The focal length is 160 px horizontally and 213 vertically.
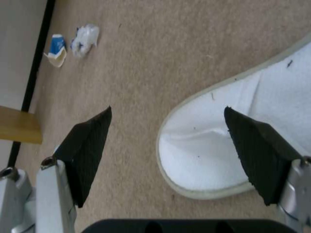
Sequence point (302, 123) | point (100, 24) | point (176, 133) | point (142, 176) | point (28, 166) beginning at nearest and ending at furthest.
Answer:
point (302, 123)
point (176, 133)
point (142, 176)
point (100, 24)
point (28, 166)

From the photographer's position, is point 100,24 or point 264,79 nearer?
point 264,79

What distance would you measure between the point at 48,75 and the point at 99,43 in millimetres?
653

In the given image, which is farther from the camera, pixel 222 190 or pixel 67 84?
pixel 67 84

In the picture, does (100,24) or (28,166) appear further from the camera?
(28,166)

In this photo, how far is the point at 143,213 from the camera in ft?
0.884

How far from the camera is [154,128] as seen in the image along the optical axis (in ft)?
0.932

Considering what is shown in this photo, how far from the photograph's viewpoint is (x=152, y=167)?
273 mm

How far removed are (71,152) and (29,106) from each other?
149.3cm

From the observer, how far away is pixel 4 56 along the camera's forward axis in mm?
1097

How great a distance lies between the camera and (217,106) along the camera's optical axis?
187mm

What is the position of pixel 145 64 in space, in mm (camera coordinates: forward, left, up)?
(333, 23, 82)

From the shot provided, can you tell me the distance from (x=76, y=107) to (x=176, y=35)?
42.6 cm

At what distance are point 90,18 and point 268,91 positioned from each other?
0.635 m

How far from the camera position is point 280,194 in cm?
7.9

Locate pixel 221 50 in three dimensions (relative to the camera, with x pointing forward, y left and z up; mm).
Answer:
(221, -94, 70)

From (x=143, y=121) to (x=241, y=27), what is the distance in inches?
7.83

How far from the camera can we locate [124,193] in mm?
310

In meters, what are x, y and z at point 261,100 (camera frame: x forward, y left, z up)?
(0.160, -0.110, 0.012)

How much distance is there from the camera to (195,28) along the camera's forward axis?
0.848 ft

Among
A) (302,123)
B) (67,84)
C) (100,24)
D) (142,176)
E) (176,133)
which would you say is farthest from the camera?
(67,84)

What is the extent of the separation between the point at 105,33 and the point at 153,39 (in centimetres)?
23.6

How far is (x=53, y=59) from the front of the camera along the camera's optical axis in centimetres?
74.5
